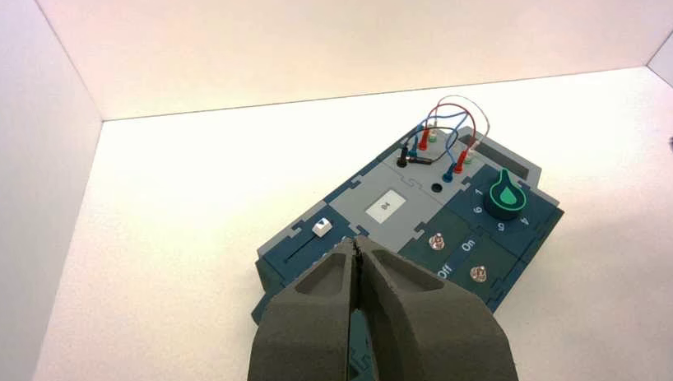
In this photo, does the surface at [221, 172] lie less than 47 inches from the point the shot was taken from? yes
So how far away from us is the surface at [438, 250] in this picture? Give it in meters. roughly 0.394 meters
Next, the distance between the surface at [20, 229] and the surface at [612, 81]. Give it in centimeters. roughly 104.7 centimeters
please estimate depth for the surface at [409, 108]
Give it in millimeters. roughly 678 millimeters
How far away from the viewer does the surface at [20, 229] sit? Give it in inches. roughly 15.4 inches
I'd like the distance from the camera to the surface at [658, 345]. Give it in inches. roughly 16.7 inches
